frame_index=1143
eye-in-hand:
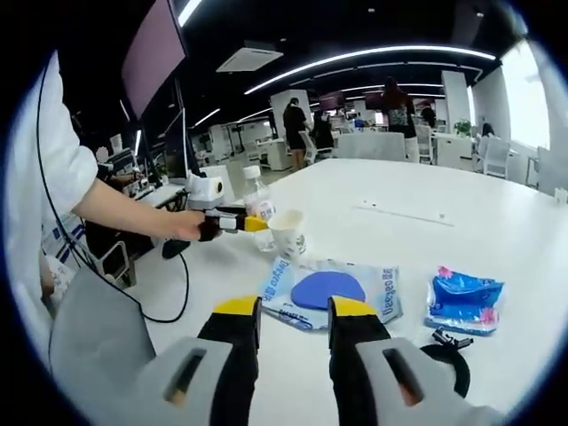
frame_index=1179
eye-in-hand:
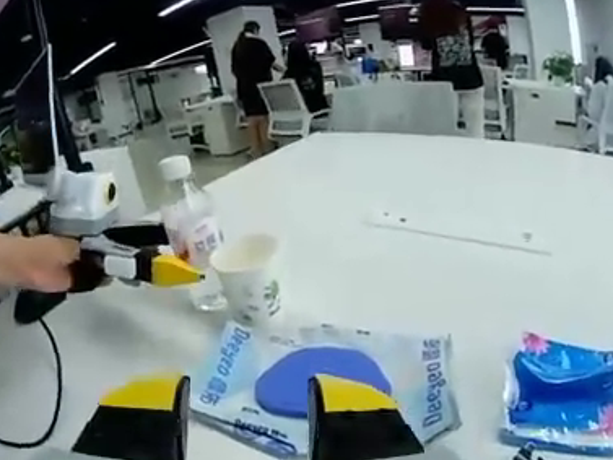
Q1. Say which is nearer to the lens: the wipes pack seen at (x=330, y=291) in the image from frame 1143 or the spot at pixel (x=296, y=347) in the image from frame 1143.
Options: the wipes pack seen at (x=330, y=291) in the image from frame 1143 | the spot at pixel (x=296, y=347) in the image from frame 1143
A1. the spot at pixel (x=296, y=347) in the image from frame 1143

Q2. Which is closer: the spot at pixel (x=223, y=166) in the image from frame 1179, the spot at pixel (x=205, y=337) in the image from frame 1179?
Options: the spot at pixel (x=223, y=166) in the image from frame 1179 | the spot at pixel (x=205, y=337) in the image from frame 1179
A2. the spot at pixel (x=205, y=337) in the image from frame 1179

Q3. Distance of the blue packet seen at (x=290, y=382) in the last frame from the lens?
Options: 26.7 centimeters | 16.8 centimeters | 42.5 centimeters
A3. 26.7 centimeters

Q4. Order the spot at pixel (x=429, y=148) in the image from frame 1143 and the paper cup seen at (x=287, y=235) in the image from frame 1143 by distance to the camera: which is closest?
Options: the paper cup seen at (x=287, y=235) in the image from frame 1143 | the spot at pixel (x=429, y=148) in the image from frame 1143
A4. the paper cup seen at (x=287, y=235) in the image from frame 1143

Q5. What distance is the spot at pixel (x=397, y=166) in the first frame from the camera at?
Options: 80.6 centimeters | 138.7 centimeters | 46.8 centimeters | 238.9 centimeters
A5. 80.6 centimeters

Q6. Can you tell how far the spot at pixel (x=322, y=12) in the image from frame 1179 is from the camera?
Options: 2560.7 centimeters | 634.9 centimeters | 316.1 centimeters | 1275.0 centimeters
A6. 316.1 centimeters

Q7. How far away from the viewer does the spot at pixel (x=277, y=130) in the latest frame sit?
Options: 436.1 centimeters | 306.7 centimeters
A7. 306.7 centimeters

